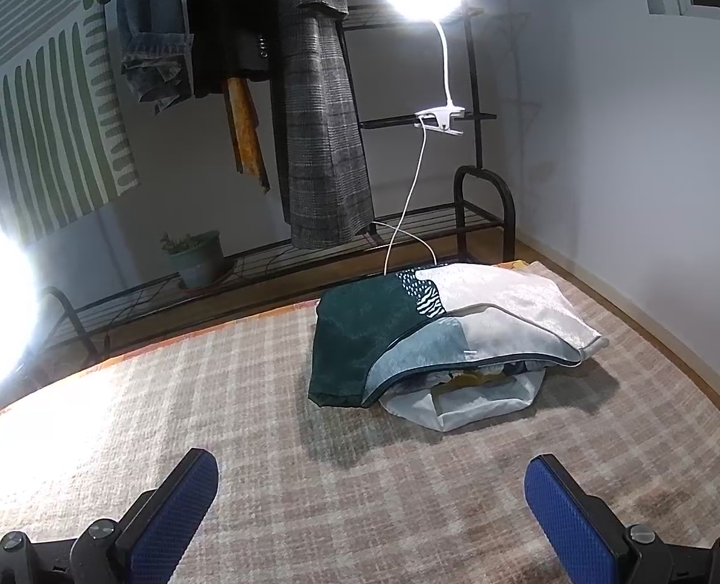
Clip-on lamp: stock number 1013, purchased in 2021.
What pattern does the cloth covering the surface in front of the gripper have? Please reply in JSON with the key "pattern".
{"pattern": "plaid"}
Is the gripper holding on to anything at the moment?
No, the gripper is open and isn't holding anything.
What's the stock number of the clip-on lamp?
Stock number 1013
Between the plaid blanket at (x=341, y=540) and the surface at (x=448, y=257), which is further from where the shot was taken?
the surface at (x=448, y=257)
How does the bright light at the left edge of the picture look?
Overexposed, glaring white
